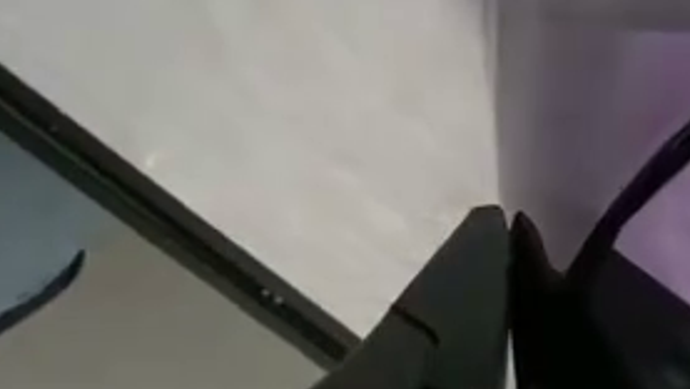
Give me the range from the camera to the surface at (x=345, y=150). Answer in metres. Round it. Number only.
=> 0.25
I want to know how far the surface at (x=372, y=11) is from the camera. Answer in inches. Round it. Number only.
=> 9
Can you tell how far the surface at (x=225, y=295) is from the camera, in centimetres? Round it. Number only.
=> 28
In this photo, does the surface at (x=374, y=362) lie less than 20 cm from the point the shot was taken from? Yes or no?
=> yes
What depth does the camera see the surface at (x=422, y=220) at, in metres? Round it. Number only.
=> 0.26
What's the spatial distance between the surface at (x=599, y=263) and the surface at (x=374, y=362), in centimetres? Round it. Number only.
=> 3
